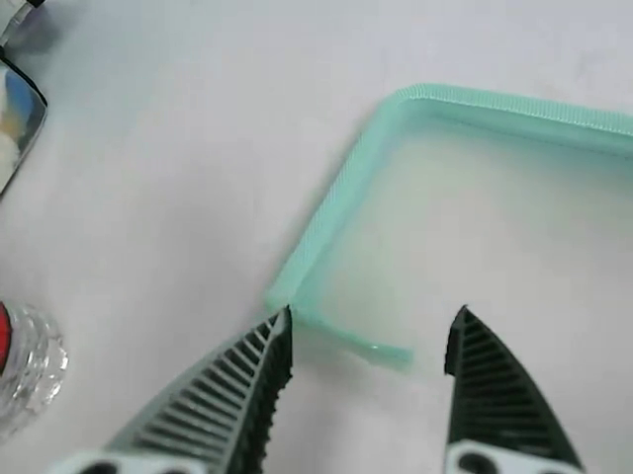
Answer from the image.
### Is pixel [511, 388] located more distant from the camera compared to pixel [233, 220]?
No.

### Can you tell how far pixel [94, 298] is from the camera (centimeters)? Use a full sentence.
From the viewpoint of this photo, pixel [94, 298] is 22.2 centimetres away.

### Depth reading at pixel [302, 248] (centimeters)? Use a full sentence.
The estimated depth of pixel [302, 248] from the camera is 20.3 centimetres.

